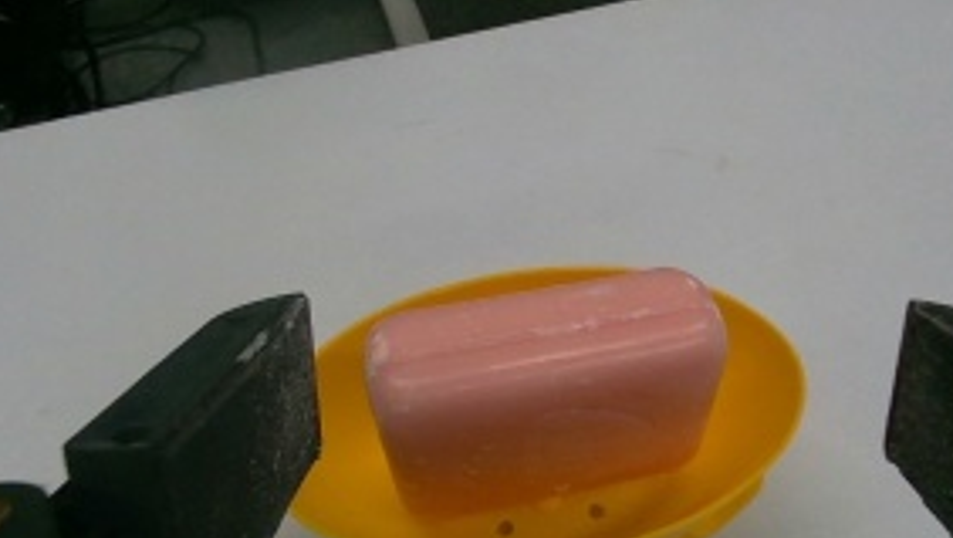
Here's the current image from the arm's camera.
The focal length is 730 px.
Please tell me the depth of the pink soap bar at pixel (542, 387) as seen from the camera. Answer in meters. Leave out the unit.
0.150

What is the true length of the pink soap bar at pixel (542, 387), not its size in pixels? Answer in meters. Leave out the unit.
0.073

